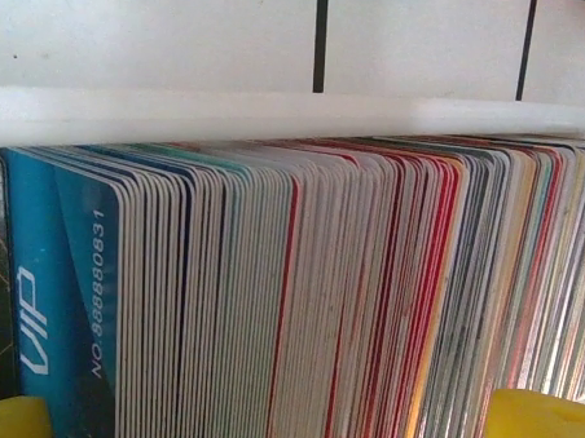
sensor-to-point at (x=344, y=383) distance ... 10 centimeters
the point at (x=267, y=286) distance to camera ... 8 centimeters
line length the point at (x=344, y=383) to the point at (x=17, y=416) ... 6 centimeters
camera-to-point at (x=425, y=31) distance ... 17 centimeters
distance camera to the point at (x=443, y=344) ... 12 centimeters
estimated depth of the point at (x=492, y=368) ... 13 centimeters
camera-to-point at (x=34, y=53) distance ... 11 centimeters
